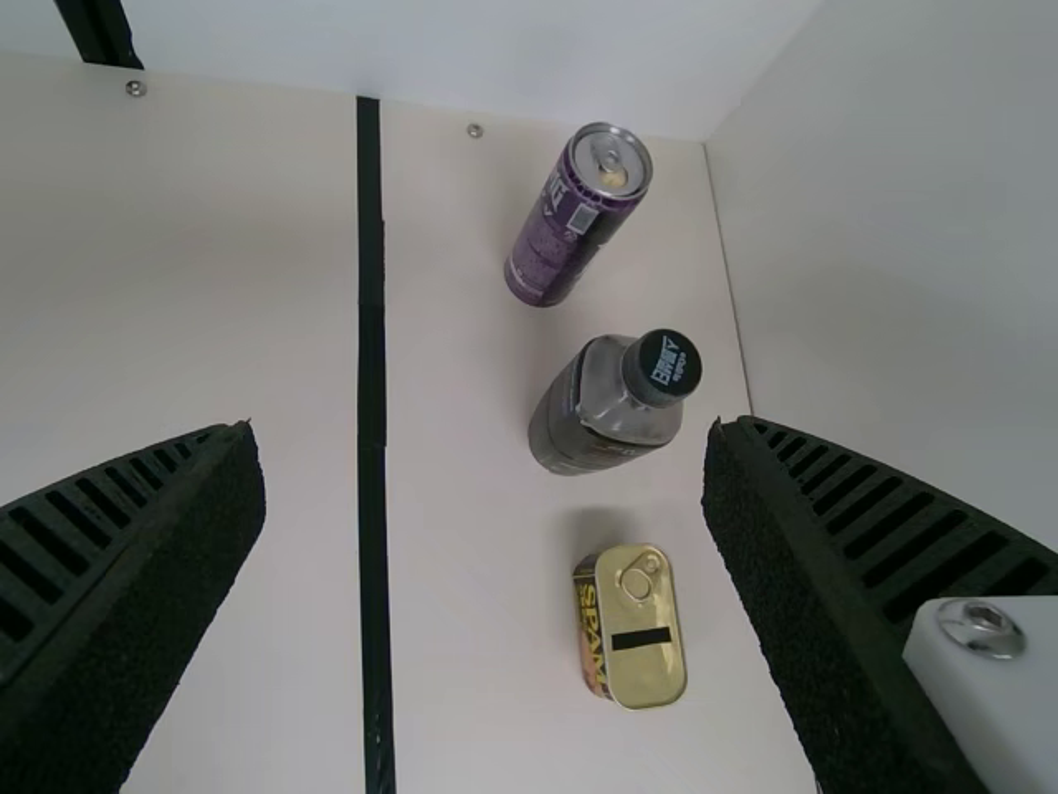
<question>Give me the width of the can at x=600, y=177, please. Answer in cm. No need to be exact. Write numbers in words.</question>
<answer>five centimetres</answer>
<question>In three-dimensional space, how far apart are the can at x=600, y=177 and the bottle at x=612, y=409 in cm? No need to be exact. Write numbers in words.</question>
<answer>fourteen centimetres</answer>
